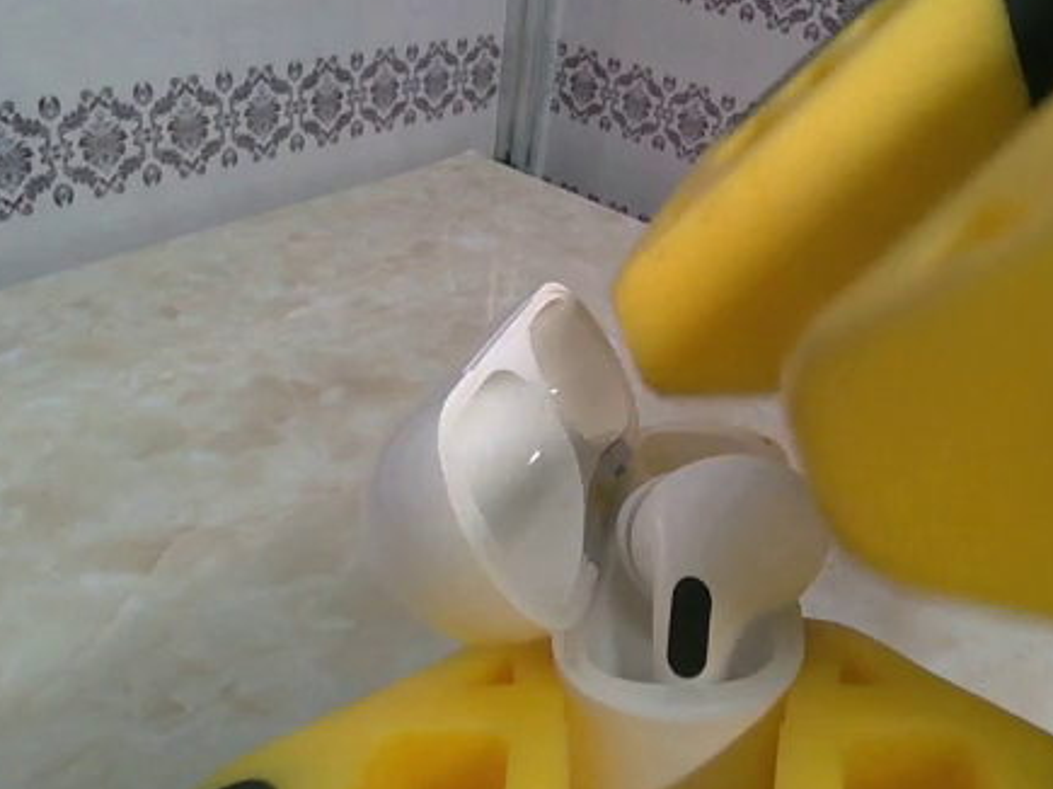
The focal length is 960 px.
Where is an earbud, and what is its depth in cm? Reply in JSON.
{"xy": [724, 540], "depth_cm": 8.1}
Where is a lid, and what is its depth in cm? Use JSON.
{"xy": [482, 516], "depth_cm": 7.6}
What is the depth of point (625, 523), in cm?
8.4
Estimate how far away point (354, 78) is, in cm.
75.8
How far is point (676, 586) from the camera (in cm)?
7.9
